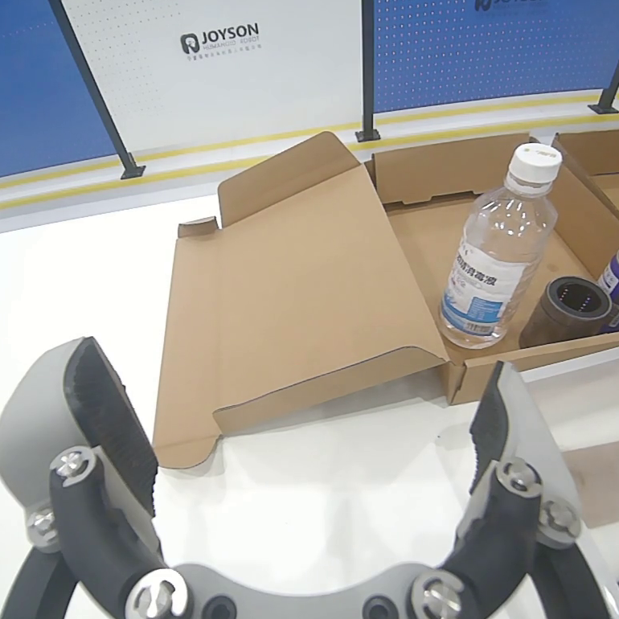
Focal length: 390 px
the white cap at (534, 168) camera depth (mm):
243
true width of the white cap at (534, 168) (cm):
3.1
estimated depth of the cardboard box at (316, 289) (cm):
39.1
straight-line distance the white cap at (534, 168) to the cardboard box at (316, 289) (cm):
20.8
